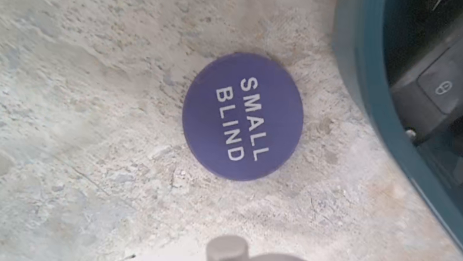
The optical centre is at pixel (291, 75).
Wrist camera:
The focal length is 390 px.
Q1. Give me the signed offset of the purple chip from the camera along each of the axes x right, y down, z forward, in millimetres.
A1. [-14, 7, 151]

